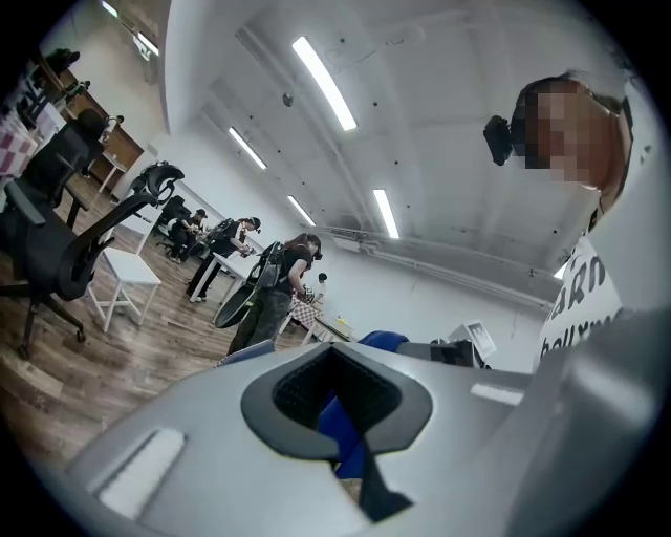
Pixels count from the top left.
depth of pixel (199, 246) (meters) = 2.03
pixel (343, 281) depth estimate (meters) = 4.64
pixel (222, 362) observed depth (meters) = 0.21
